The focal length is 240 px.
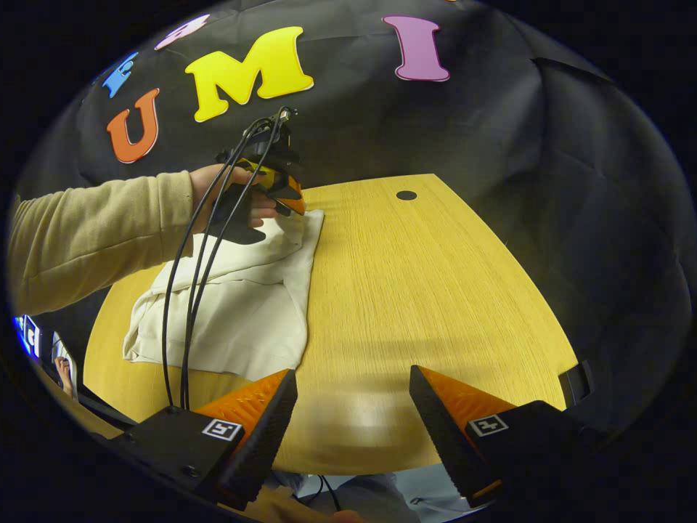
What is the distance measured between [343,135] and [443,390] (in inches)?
25.90

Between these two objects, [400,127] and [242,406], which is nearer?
[242,406]

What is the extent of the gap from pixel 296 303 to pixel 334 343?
96 millimetres

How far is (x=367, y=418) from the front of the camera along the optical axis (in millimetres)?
212

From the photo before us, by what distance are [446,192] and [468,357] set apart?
1.577 ft

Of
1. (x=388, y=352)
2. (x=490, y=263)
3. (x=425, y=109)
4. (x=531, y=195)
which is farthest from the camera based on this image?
(x=531, y=195)

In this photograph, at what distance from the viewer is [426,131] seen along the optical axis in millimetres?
537

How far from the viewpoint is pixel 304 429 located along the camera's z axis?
0.681ft

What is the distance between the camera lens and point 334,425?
0.689 feet

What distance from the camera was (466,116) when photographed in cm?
48.2

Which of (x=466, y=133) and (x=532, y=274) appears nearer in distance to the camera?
(x=466, y=133)

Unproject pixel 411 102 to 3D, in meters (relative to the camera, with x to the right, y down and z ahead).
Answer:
(0.165, -0.488, 0.469)

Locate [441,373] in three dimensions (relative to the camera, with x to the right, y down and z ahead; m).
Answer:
(0.115, 0.156, 0.241)

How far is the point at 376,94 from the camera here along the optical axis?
1.499ft

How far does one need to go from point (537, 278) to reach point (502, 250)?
1.312ft

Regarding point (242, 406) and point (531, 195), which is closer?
point (242, 406)

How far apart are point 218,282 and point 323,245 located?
229 mm

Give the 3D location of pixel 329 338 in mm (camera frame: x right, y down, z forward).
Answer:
(-27, 122, 306)

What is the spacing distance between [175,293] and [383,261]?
441 millimetres

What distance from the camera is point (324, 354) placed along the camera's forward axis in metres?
0.289

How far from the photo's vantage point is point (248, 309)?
0.350m

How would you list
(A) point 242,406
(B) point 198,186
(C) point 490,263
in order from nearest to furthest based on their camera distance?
(A) point 242,406 < (B) point 198,186 < (C) point 490,263

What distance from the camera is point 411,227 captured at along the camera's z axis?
0.465 metres
